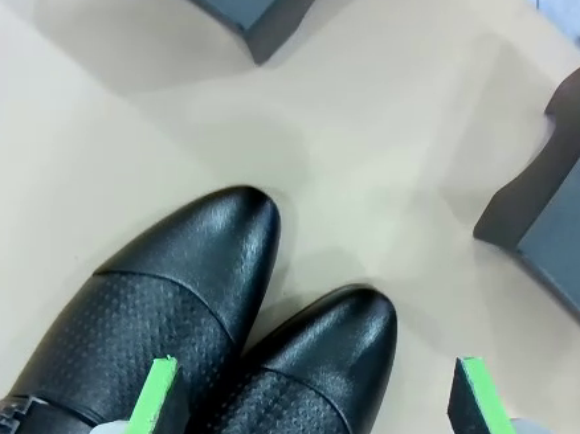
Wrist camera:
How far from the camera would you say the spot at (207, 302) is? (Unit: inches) approximately 8.3 inches
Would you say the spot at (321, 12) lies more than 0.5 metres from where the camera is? no
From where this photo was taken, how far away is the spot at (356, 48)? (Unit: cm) approximately 29.7 centimetres
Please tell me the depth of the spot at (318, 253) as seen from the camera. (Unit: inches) approximately 10.6 inches
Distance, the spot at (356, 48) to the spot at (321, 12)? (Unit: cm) approximately 3.5 centimetres
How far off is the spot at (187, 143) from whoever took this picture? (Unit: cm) approximately 27.1 centimetres
